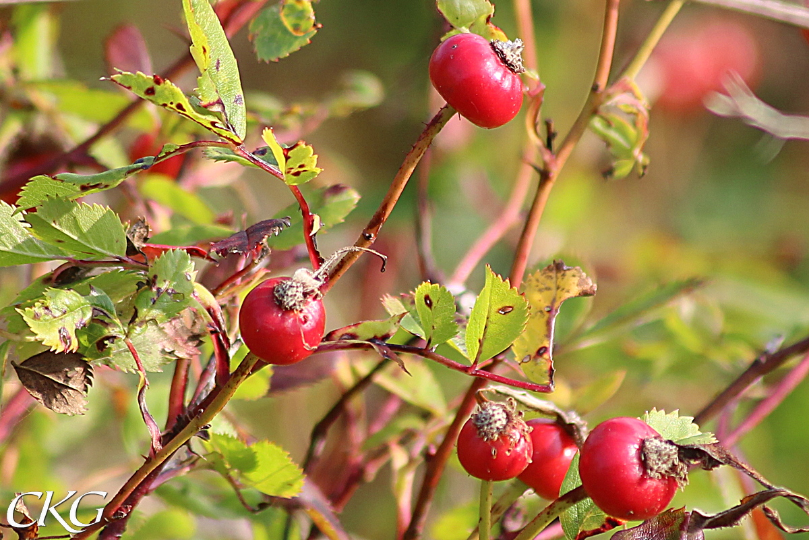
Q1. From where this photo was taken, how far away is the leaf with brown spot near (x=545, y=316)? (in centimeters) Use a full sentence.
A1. In this image, the depth of the leaf with brown spot near (x=545, y=316) is roughly 17.5 cm.

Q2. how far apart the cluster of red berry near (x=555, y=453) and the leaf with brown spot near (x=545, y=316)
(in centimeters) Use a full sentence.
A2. The leaf with brown spot near (x=545, y=316) lies at a distance from the cluster of red berry near (x=555, y=453) of about 2.0 cm.

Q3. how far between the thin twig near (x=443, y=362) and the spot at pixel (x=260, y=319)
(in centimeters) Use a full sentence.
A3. As the crow flies, the thin twig near (x=443, y=362) to the spot at pixel (x=260, y=319) is 2.7 cm.

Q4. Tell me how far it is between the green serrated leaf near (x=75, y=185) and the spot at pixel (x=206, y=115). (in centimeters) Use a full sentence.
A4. A straight line from the green serrated leaf near (x=75, y=185) to the spot at pixel (x=206, y=115) would be 1.9 cm long.

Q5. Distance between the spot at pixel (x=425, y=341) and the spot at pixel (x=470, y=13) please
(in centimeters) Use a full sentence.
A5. A string stretched from the spot at pixel (x=425, y=341) to the spot at pixel (x=470, y=13) would measure 4.7 cm.

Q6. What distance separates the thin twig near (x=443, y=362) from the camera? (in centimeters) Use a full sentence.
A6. The thin twig near (x=443, y=362) sits 15.8 cm from the camera.

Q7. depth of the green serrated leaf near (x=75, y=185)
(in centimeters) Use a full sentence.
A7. From the viewpoint of this photo, the green serrated leaf near (x=75, y=185) is 15.3 cm away.

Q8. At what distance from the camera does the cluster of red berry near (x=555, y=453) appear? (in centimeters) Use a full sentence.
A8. The scene depth at the cluster of red berry near (x=555, y=453) is 17.0 cm.

